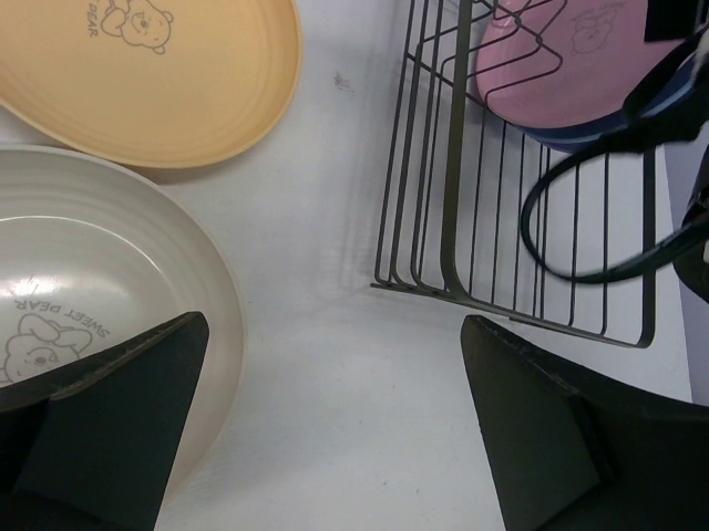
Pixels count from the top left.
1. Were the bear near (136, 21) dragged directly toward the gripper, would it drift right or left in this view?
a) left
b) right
b
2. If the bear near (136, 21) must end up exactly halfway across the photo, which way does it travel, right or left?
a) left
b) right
b
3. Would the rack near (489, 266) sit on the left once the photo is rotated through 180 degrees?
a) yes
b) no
a
